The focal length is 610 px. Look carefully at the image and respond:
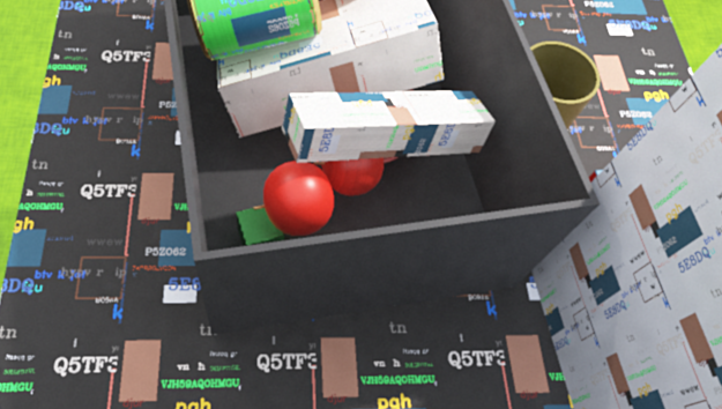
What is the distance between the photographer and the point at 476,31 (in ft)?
2.029

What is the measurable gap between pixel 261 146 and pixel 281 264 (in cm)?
24.3

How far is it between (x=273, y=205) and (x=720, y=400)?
351 mm

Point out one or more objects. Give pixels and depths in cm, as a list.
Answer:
- can (254,5): 52.1 cm
- box (384,125): 51.5 cm

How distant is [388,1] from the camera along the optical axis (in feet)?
1.941

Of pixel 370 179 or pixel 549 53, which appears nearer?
pixel 370 179

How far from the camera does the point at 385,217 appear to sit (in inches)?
24.72

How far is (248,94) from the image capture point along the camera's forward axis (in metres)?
0.565

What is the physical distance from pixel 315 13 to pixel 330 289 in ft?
0.784

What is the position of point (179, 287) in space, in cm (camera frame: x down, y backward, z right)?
(7.8, -56.2, -17.2)

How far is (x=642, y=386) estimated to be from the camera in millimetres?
466

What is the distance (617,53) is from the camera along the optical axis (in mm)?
795

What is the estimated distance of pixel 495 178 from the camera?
617 mm

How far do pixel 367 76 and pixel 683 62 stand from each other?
0.460 meters

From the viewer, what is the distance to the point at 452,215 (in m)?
0.641

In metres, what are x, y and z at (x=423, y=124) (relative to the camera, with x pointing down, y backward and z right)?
(-0.069, -0.532, 0.053)
